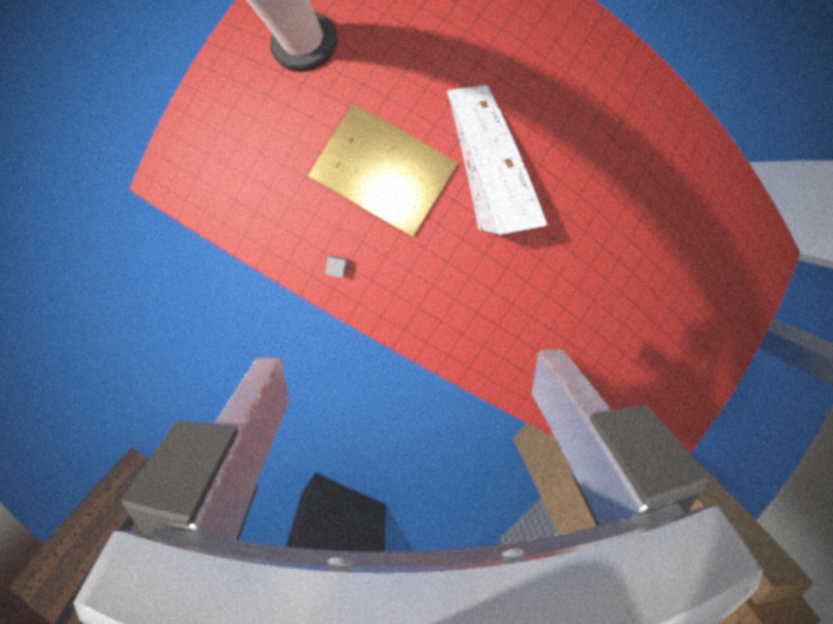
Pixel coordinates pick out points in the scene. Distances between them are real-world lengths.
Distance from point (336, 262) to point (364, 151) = 15 centimeters
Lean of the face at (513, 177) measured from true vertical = 62 degrees
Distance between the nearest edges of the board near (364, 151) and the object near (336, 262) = 7 centimeters
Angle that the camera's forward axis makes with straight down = 16 degrees
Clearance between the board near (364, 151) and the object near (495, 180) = 1 centimeter
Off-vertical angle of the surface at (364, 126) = 90 degrees
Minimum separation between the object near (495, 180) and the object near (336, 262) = 17 centimeters
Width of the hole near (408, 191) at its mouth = 5 centimeters
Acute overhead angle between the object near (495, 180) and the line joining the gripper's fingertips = 79 degrees
